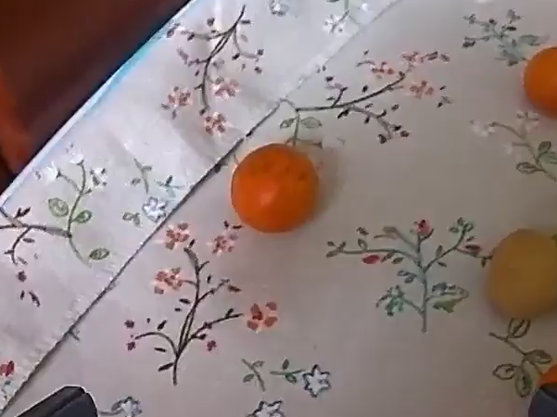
estimated depth of the orange at x=274, y=185 ... 23.3 cm.
the orange at x=274, y=185 est. width ... 3.0 cm.
camera depth of the floral cloth ... 21.3 cm.
true distance the orange at x=274, y=185 to the floral cloth at x=315, y=398 ... 7.2 cm.
